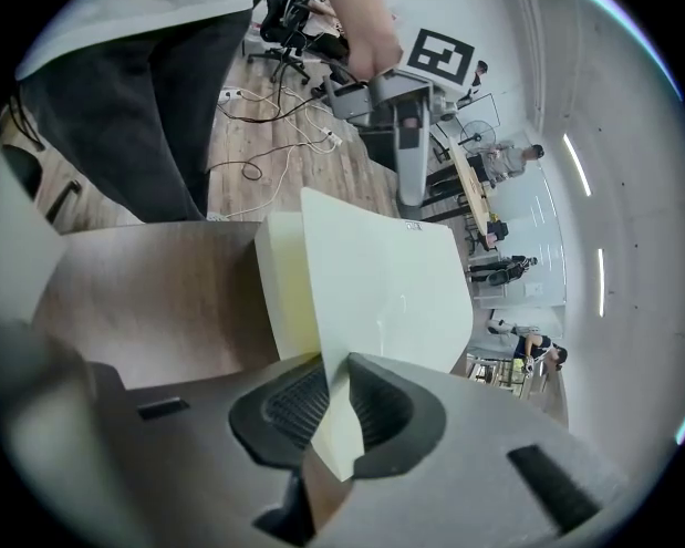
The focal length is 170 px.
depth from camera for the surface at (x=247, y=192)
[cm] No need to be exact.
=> roughly 82 centimetres
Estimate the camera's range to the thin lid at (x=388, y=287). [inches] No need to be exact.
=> roughly 5 inches
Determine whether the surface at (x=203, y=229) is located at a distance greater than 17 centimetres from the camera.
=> no
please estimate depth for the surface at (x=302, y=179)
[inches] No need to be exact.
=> roughly 41 inches
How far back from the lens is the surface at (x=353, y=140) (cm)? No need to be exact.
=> roughly 137 centimetres
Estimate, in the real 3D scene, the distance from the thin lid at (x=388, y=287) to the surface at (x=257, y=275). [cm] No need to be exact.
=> roughly 11 centimetres
